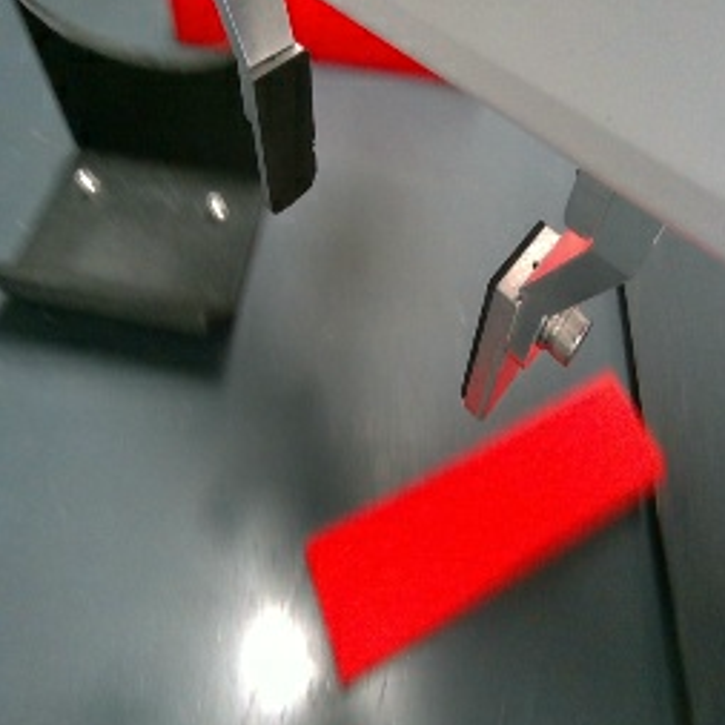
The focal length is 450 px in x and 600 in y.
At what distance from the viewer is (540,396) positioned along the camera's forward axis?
0.226 meters

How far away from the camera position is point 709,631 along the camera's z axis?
170 mm

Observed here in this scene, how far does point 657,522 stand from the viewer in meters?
0.202

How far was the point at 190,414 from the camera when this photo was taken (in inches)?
8.22

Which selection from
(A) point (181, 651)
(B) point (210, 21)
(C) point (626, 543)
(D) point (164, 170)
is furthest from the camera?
(B) point (210, 21)

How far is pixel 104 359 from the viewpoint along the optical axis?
21.7cm

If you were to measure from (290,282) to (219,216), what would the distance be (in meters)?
0.049

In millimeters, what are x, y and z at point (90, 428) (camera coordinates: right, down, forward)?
(-125, 23, 202)

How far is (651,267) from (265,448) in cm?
21.4

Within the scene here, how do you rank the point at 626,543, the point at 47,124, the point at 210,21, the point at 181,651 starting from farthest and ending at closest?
the point at 210,21
the point at 47,124
the point at 626,543
the point at 181,651

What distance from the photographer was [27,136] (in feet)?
0.904

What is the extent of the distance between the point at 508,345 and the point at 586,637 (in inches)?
4.65

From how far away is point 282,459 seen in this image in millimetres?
203

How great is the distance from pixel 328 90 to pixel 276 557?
24.2cm

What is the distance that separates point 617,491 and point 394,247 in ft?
0.477

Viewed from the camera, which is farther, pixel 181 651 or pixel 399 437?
pixel 399 437

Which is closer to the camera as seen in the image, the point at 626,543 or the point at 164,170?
the point at 626,543

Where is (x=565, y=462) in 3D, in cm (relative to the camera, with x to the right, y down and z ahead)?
(8.5, 3.1, 18.7)

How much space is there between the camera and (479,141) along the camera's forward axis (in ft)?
0.991

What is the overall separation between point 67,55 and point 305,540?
220mm

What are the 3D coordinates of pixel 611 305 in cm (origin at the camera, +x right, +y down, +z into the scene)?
(14.0, -2.4, 25.2)

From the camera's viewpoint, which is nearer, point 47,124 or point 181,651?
point 181,651

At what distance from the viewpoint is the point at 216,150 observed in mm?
251
